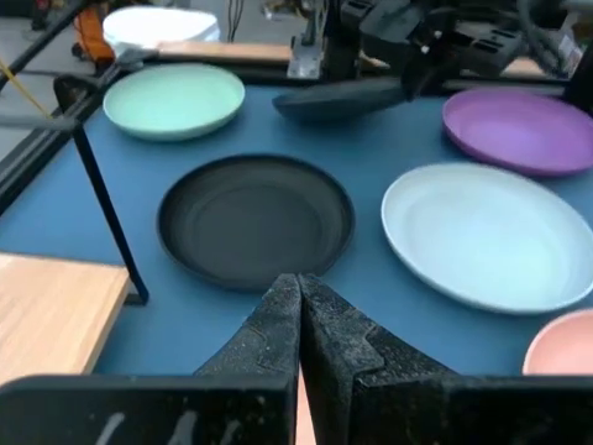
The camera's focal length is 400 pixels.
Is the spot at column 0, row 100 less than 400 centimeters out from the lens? yes
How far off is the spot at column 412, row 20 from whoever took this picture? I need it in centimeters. 35.1 centimeters
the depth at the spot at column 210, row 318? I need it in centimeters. 33.3 centimeters
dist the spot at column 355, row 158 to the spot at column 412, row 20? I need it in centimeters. 18.8 centimeters
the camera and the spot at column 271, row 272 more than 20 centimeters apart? yes
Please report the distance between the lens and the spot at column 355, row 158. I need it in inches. 20.2 inches
